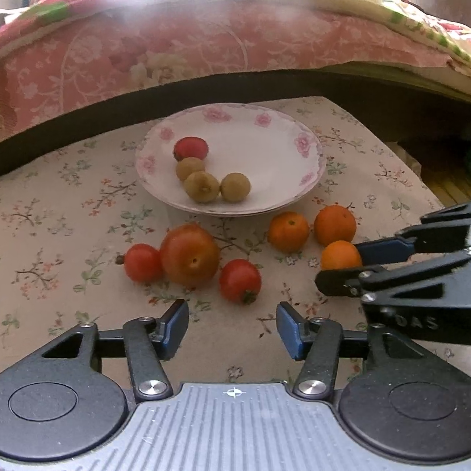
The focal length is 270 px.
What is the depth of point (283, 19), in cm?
28.0
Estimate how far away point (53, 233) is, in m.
0.220
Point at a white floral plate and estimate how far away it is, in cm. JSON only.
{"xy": [255, 141], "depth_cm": 29.1}
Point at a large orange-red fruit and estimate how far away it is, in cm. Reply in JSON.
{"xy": [189, 250], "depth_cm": 17.3}
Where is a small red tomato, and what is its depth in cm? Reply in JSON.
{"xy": [239, 280], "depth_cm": 17.6}
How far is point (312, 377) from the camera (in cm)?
6.1
